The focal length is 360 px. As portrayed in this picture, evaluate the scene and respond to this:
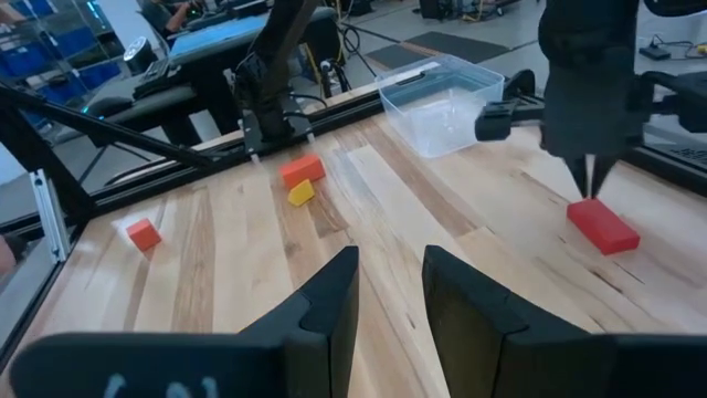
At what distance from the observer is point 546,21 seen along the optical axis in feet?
0.878

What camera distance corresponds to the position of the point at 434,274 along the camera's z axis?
0.091m

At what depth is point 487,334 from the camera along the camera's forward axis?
6.3 centimetres

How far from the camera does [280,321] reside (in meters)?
0.062

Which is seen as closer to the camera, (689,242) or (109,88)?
(689,242)

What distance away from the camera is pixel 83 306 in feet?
1.418

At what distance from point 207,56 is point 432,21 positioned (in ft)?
14.037

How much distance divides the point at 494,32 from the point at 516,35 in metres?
0.309

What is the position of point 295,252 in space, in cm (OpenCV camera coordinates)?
(-7.3, 6.0, 42.0)

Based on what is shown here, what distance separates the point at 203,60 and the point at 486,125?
84.2cm

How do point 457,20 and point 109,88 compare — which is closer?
point 109,88

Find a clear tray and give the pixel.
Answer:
(449, 100)

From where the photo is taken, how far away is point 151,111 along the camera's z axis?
92.3 centimetres

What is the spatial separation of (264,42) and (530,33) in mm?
3583

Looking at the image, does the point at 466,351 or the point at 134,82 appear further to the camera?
the point at 134,82

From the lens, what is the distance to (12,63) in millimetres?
4064

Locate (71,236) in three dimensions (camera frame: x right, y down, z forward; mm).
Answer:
(-467, 56, 577)

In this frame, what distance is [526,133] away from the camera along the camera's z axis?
0.506 meters
